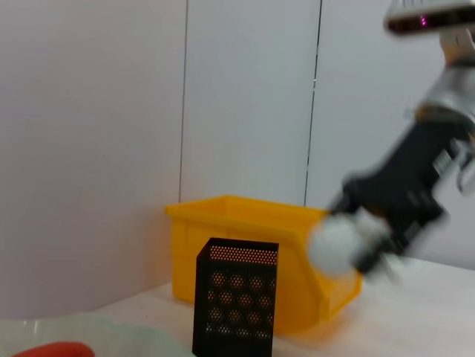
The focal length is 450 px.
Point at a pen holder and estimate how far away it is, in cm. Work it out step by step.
Position in the image: (234, 305)
Endpoints: (195, 296), (275, 301)
Span in pixels = sqrt((275 - 195)^2 + (301 - 296)^2) = 80 px
Actual span: about 7.0 cm
Depth = focal length * actual span / span in pixels = 450 * 7.0 / 80 = 39.4 cm
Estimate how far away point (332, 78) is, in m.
0.910
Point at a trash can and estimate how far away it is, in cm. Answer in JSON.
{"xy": [245, 237], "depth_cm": 49.8}
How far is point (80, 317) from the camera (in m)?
0.383
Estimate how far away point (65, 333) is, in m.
0.375
